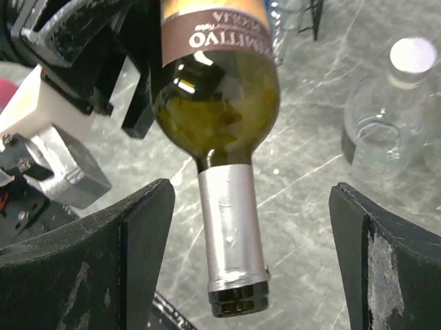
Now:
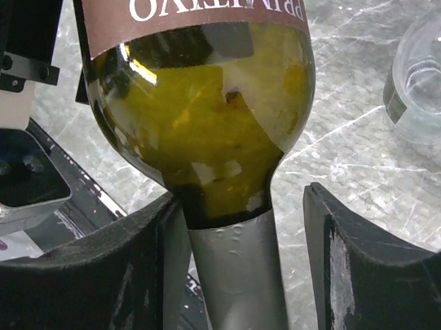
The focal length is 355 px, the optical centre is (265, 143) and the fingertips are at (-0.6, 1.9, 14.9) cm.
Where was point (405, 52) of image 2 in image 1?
[352, 106]
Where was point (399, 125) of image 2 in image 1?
[355, 167]
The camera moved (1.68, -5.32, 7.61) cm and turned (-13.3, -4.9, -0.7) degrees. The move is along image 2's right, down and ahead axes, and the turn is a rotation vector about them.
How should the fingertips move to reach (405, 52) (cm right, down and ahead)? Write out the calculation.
Same point in image 1: (352, 106)
Lens distortion: small
Without the rotation = (352, 106) rotated by (13.3, 4.9, 0.7) degrees = (392, 18)
Parallax in y = 18 - 52 = -34 px
Pixels from centre = 18 - 143 = -125 px
Depth = (focal length * move down - pixels from centre * move ahead) / parallax = (355 * (-5.32) - (-125) * 7.61) / (-34) = (-1888.6 - (-951.25)) / (-34) = -937.35 / (-34) = 27.6 cm
Right of the camera = (x - centre x) * depth / focal length = (405 - 265) * 27.6 / 355 = 10.9 cm
Down from the camera = (y - centre y) * depth / focal length = (52 - 143) * 27.6 / 355 = -7.1 cm
Offset = (right, down, depth) - fingertips = (10.9, -7.1, 27.6) - (-0.6, 1.9, 14.9) = (11.5, -9.0, 12.7) cm
Between the fingers? no
